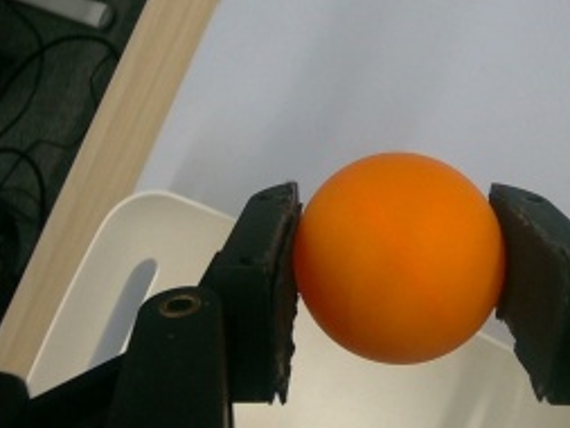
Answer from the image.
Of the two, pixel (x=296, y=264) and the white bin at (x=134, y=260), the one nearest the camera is pixel (x=296, y=264).
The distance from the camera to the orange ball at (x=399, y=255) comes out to 8.1 centimetres.
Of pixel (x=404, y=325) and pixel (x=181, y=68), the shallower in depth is pixel (x=404, y=325).
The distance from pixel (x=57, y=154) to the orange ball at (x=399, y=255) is 145.9 centimetres.
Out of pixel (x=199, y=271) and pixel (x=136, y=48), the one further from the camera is pixel (x=136, y=48).
